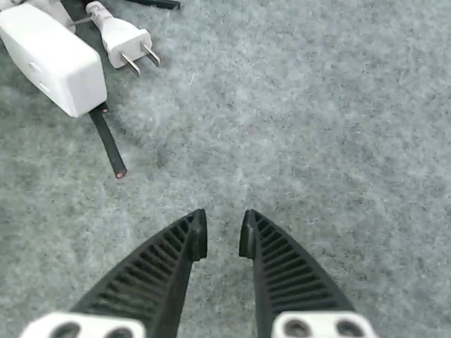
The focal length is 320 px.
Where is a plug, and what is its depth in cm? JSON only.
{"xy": [123, 39], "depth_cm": 16.8}
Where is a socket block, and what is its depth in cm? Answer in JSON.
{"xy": [50, 60], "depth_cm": 12.7}
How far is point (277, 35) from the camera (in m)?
0.19
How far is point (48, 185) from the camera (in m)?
0.16
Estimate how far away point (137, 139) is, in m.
0.17
